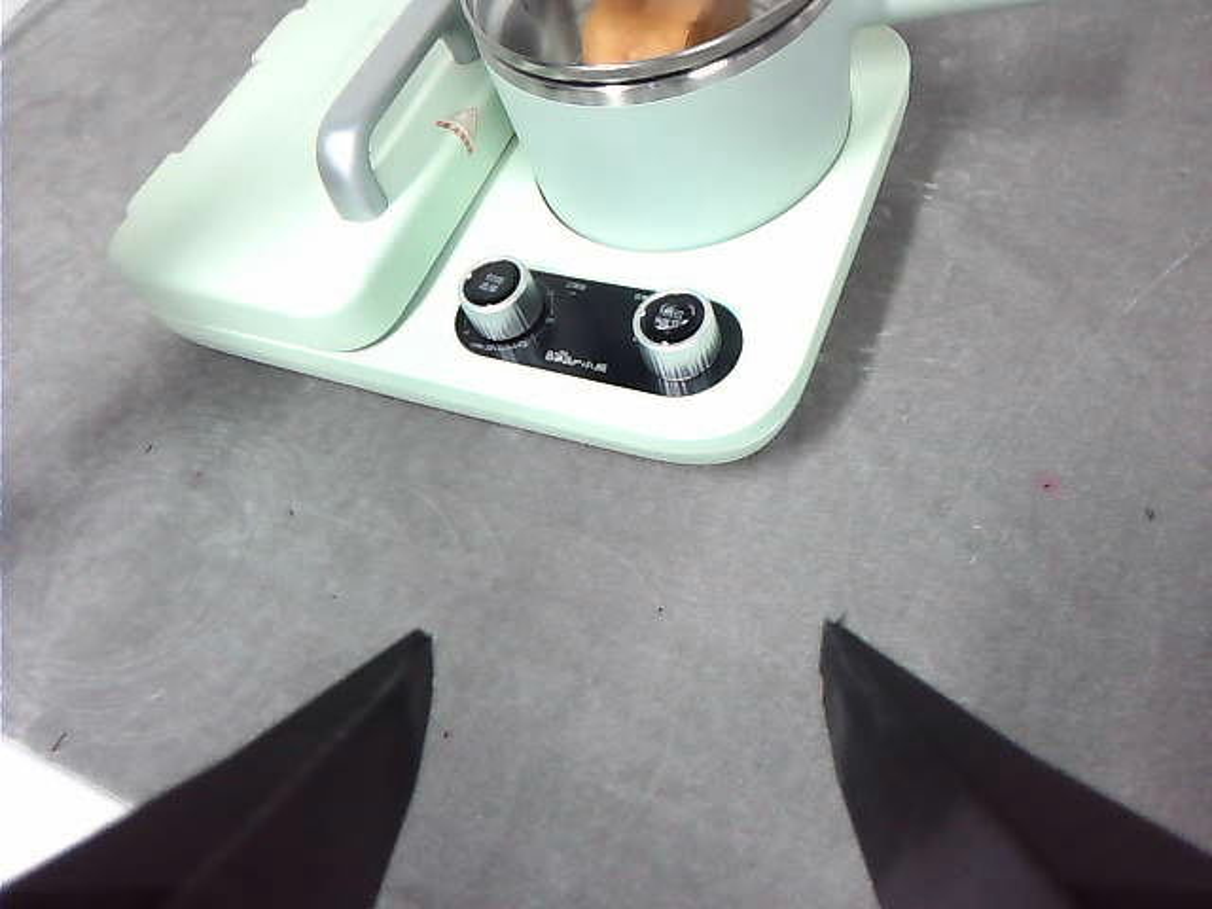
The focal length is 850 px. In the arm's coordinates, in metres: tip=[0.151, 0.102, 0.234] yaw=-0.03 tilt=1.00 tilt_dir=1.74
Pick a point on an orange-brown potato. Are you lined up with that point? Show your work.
Orange-brown potato: at (625, 29)
Where the gripper would land if lowered straight down: (803, 878)
Error right in the picture ≈ -0.022 m
Error up in the picture ≈ 0.286 m
Picture right, in the arm's axes = (cos(yaw), sin(yaw)) = (cos(-0.03), sin(-0.03)) = (1.000, -0.030)
Picture up, in the arm's axes = (-sin(yaw), cos(yaw)) = (0.030, 1.000)
Move = error right × picture right + error up × picture up = -0.022 × (1.000, -0.030) + 0.286 × (0.030, 1.000) = (-0.013, 0.287) m
New position = tip + move = (0.151, 0.102) + (-0.013, 0.287) = (0.138, 0.389) m
Length of the move = √((-0.013)² + 0.287²) = 0.287 m
Lined up (within 0.02 m)? 0.287 ≥ 0.02, so no
